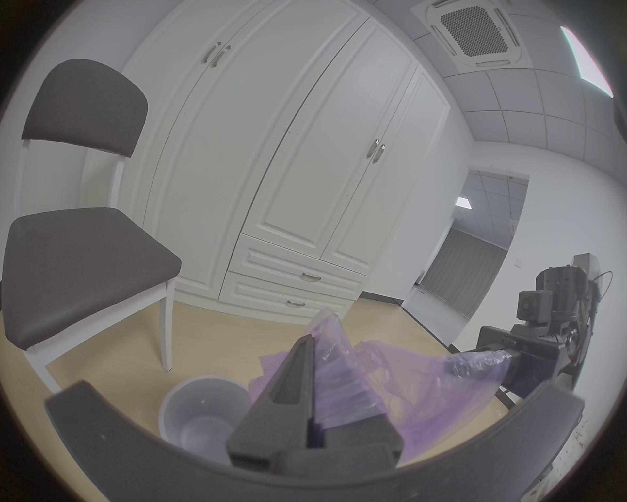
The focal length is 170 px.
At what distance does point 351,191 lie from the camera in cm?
75.9

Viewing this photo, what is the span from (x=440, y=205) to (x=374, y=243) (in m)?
1.731

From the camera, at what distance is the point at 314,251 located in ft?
2.684

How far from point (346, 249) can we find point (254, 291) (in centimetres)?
51.3

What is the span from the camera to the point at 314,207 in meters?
0.728

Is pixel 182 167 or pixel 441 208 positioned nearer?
pixel 182 167

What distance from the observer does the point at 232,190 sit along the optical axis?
22.87 inches

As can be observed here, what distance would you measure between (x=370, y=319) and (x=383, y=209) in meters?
1.103

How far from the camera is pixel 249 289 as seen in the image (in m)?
0.775

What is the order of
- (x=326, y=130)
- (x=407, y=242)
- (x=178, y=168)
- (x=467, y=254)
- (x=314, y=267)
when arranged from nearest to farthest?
1. (x=178, y=168)
2. (x=326, y=130)
3. (x=314, y=267)
4. (x=407, y=242)
5. (x=467, y=254)

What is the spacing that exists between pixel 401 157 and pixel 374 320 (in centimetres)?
140.6

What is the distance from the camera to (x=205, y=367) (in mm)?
480

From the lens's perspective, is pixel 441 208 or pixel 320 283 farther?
pixel 441 208

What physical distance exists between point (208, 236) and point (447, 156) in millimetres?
2625

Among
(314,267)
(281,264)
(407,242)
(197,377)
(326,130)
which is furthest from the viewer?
(407,242)

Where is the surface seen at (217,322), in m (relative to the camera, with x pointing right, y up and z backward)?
(-0.459, -0.338, -0.708)

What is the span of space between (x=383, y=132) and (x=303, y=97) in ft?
1.362

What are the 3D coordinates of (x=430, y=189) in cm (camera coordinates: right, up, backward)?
(139.8, 74.9, -170.6)

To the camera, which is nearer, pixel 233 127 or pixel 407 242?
pixel 233 127

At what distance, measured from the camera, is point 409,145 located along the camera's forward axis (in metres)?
0.759

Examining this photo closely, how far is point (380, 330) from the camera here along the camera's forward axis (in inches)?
54.68

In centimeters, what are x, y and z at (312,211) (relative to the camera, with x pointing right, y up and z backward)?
(-0.4, 17.8, -73.4)

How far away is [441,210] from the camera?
6.341 ft
